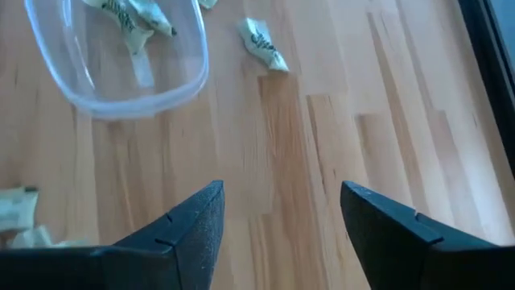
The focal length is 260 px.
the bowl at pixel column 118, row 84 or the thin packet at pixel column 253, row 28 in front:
The bowl
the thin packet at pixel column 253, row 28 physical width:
2 cm
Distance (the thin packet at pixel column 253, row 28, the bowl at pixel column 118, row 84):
12 cm
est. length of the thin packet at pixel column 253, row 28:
5 cm
